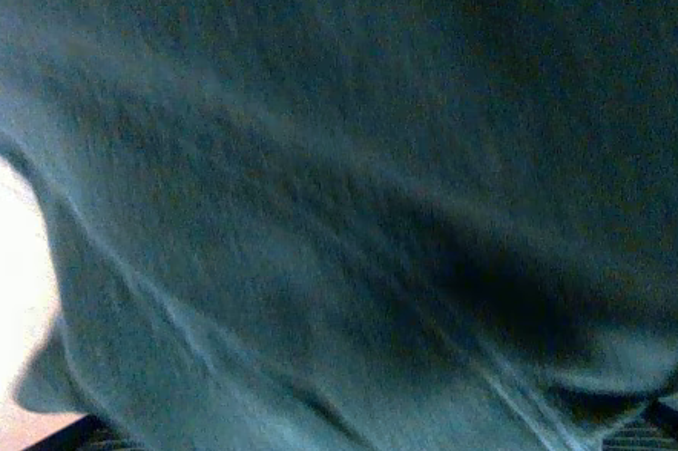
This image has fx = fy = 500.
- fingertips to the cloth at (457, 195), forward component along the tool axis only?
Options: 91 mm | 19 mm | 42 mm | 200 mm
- 19 mm
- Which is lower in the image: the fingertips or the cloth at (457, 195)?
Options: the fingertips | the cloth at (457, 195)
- the fingertips
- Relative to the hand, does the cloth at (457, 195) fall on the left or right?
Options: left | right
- right
